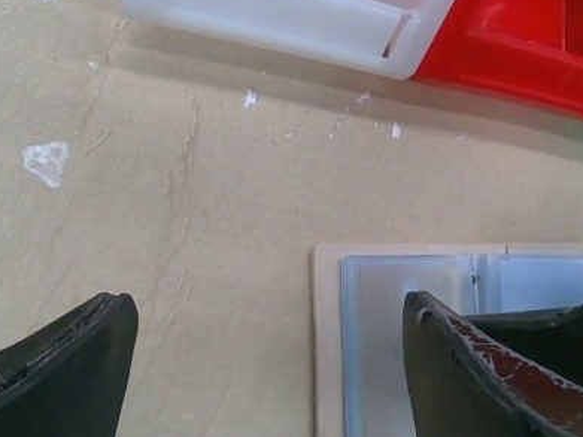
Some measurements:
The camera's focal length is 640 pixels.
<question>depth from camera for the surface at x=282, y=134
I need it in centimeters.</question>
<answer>27.2 cm</answer>
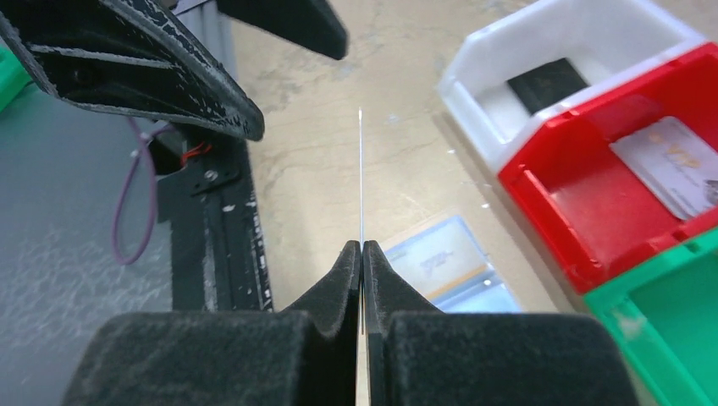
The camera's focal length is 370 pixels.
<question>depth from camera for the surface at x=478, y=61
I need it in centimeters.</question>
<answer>36.2 cm</answer>
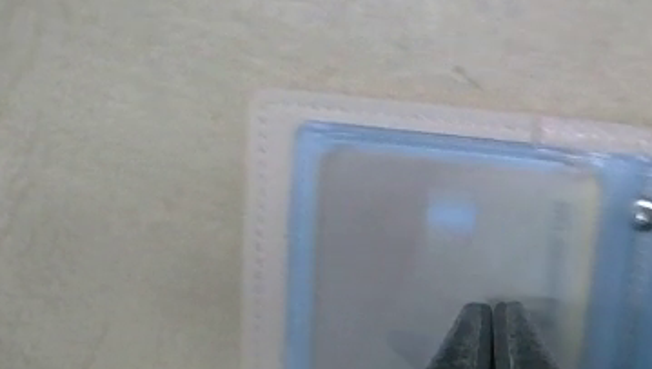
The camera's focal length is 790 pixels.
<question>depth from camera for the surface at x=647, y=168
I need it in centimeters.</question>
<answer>13.9 cm</answer>
